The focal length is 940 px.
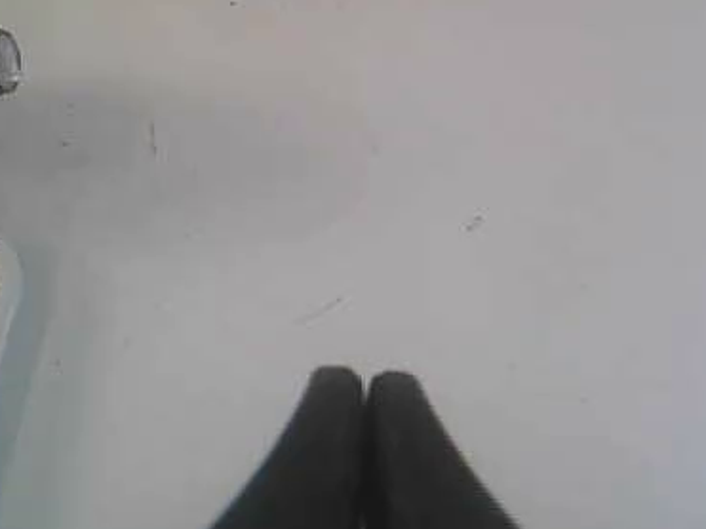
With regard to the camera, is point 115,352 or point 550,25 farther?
point 550,25

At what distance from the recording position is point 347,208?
1.106 feet

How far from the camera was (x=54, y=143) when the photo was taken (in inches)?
14.60

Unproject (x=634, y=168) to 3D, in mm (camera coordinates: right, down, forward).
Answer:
(102, -35, 339)

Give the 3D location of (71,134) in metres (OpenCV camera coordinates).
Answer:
(-0.112, -0.052, 0.373)

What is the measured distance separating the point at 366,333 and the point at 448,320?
0.027 meters

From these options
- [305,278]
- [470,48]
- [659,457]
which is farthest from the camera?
[470,48]

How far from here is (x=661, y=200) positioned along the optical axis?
0.328m

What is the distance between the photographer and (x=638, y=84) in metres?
0.366

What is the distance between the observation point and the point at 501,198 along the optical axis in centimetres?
33.4

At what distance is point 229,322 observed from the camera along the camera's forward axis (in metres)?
0.309

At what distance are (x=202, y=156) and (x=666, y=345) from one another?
181 mm

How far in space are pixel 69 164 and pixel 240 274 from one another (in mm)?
92

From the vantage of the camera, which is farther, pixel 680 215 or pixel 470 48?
pixel 470 48

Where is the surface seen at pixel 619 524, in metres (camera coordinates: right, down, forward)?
(0.071, 0.069, 0.258)

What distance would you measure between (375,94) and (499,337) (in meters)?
0.126

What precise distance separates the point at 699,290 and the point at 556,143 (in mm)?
79

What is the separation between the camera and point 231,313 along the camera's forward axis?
12.27 inches

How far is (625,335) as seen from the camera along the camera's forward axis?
0.294m

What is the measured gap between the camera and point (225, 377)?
11.66 inches

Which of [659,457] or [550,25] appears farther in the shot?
[550,25]

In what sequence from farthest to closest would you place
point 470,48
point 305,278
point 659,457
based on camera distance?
1. point 470,48
2. point 305,278
3. point 659,457

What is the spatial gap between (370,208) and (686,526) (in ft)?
0.475
